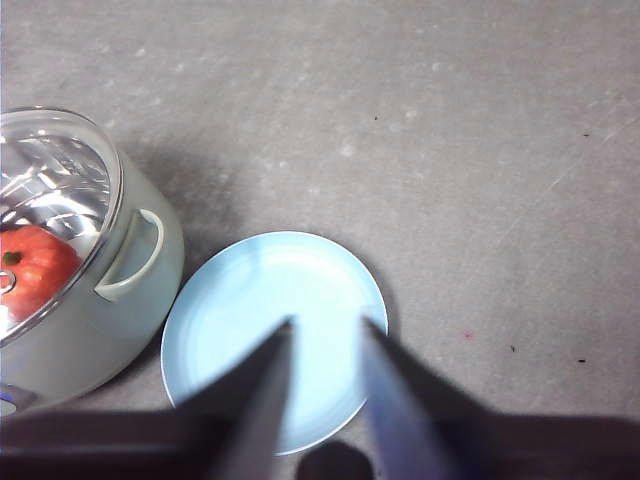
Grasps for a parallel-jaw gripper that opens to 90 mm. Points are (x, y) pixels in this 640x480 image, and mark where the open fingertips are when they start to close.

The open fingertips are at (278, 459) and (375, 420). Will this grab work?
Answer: Yes

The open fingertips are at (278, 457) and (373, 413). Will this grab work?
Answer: Yes

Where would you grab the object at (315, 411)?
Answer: [[275, 453], [368, 390]]

